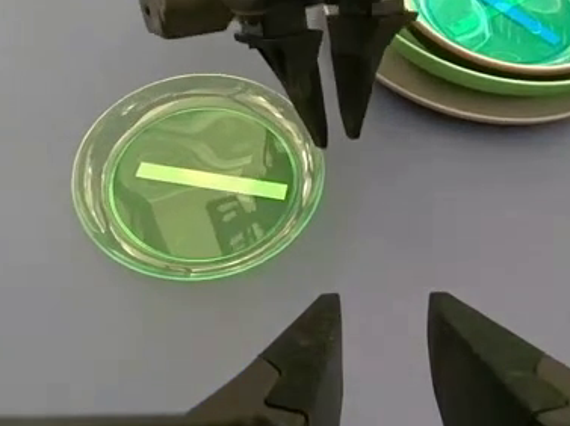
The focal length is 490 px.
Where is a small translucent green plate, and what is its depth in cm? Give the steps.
Location: (200, 171)
Edge pixels: (73, 178), (322, 178)
Size in pixels = 322 - 73 = 249 px
Physical size ≈ 16.0 cm
Depth = focal length × physical size / size in pixels = 490 × 16.0 / 249 = 31.5 cm
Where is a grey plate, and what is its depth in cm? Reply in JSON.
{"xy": [475, 106], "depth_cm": 35.0}
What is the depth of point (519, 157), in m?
0.349
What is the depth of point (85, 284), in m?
0.284
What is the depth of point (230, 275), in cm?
29.2
